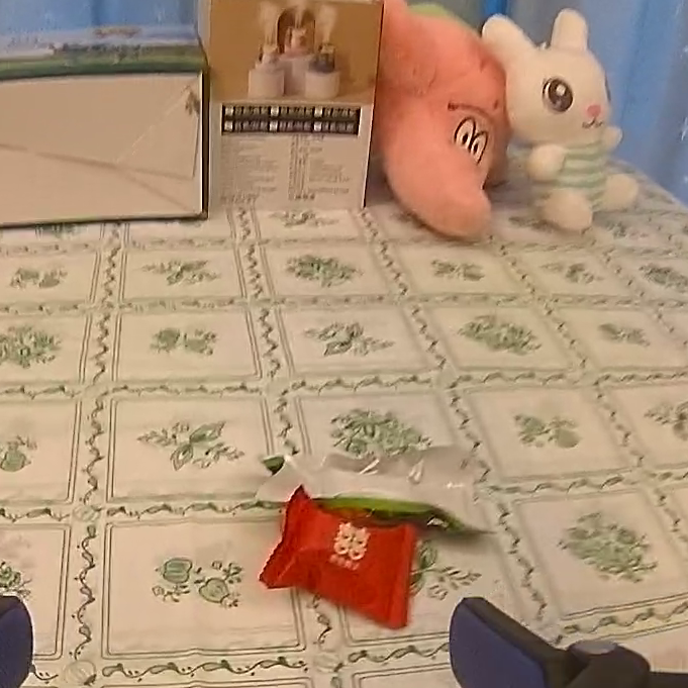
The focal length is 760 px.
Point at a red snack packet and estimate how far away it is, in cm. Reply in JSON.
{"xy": [354, 563], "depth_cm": 30.7}
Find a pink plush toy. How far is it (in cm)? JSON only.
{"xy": [438, 93], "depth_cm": 56.7}
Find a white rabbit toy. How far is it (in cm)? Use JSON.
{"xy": [556, 84], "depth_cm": 53.4}
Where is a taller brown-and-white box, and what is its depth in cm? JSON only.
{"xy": [292, 43], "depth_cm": 51.7}
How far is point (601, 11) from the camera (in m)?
0.664
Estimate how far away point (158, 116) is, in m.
0.524
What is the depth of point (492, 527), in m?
0.353
